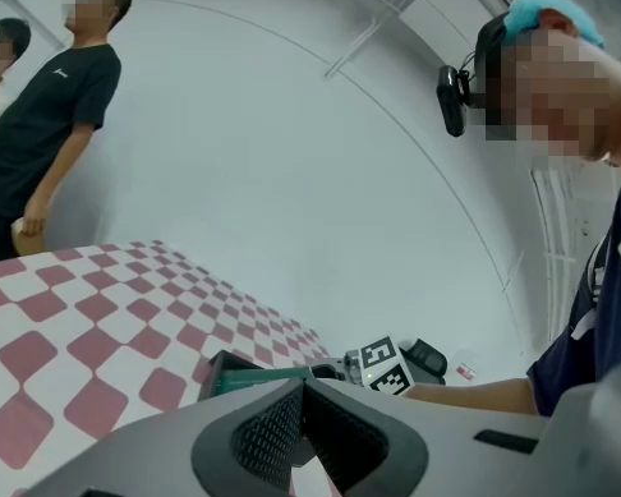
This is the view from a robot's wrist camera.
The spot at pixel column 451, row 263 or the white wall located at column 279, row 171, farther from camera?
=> The spot at pixel column 451, row 263
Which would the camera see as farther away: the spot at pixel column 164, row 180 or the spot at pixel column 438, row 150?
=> The spot at pixel column 438, row 150
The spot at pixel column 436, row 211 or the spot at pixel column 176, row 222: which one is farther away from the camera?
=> The spot at pixel column 436, row 211
